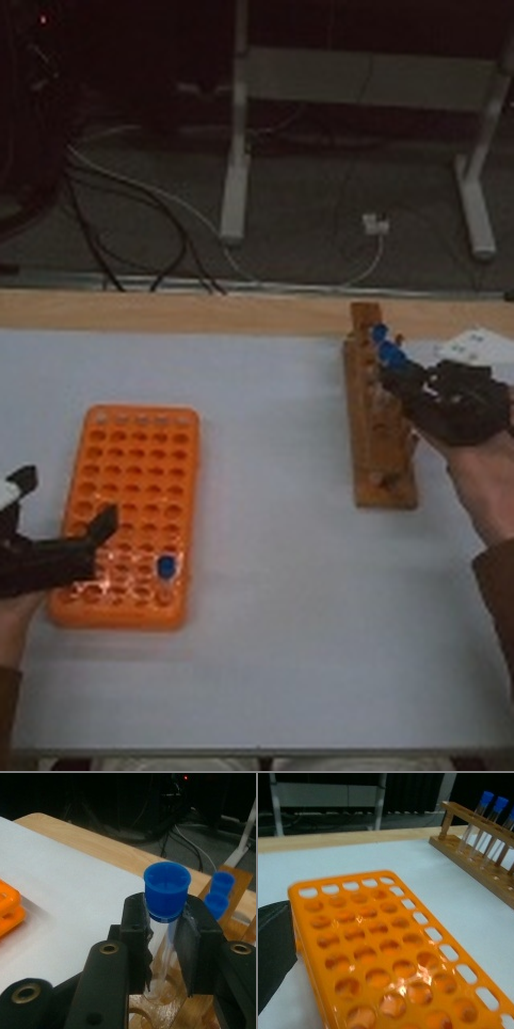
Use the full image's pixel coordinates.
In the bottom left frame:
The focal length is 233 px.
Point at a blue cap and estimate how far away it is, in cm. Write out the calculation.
Location: (166, 887)
Edges: (167, 862), (167, 922)
Apparent size = 922 - 862 = 60 px
Physical size ≈ 2.0 cm
Distance = focal length × physical size / apparent size = 233 × 2.0 / 60 = 7.8 cm
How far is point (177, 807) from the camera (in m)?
1.805
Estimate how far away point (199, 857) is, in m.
1.560
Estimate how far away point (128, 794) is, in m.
1.409
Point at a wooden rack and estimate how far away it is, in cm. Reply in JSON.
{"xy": [233, 928], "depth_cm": 28.0}
